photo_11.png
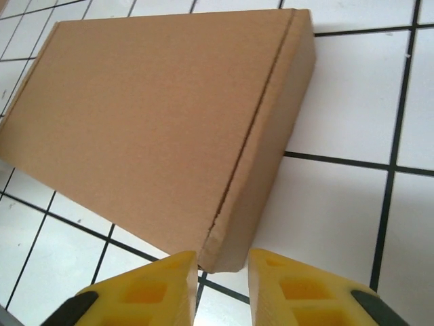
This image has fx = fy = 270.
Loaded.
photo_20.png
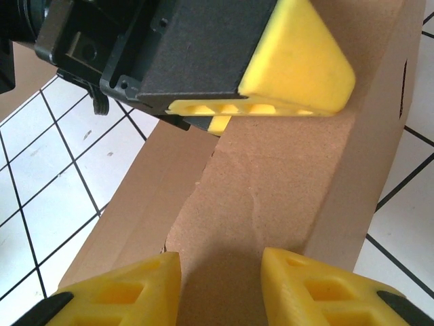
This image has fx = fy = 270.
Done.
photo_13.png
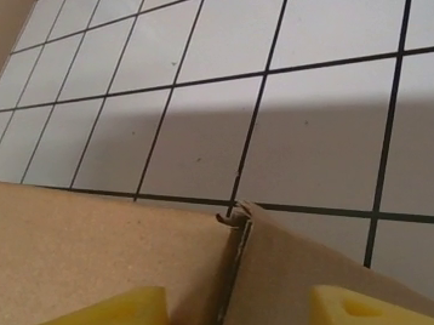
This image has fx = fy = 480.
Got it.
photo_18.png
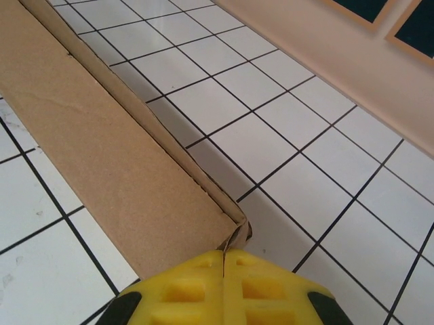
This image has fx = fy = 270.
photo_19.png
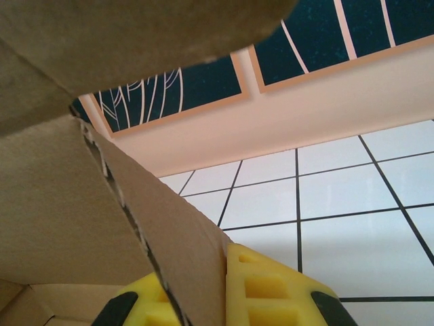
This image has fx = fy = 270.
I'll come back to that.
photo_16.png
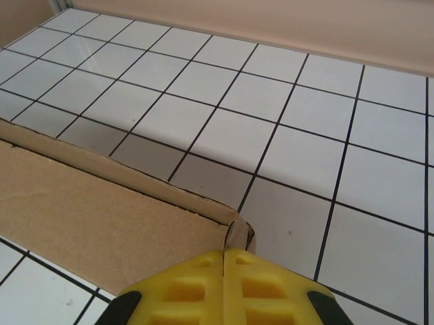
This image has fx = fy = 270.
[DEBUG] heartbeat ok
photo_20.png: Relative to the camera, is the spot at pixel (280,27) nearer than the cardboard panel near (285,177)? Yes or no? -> Yes
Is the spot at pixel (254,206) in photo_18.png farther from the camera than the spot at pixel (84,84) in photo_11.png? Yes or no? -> Yes
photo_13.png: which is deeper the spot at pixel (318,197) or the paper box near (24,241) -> The spot at pixel (318,197)
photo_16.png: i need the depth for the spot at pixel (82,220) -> 0.143 m
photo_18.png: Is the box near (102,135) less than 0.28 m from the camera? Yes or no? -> Yes
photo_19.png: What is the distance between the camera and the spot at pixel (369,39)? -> 0.402 m
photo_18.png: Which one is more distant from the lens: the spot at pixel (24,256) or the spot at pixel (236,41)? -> The spot at pixel (236,41)
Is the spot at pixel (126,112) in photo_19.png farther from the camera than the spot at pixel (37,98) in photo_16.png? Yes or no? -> Yes
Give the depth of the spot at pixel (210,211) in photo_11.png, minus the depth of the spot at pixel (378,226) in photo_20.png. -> -0.080 m
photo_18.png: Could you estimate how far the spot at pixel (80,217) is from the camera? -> 0.276 m
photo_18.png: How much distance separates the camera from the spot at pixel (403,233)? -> 0.350 m
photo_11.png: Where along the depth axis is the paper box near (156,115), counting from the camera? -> 0.181 m
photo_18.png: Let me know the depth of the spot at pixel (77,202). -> 0.284 m
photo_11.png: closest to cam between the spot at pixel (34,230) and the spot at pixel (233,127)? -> The spot at pixel (233,127)
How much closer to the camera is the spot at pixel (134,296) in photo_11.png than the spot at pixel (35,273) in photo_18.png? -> 0.167 m
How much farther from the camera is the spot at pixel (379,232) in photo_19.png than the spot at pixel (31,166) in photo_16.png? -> 0.085 m
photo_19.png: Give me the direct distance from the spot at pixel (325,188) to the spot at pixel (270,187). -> 0.074 m
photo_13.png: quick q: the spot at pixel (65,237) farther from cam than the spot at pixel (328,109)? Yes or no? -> No
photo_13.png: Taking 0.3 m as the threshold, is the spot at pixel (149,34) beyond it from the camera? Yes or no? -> Yes
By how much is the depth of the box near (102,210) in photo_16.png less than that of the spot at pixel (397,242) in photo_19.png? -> 0.085 m
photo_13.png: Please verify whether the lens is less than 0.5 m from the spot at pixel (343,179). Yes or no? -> Yes
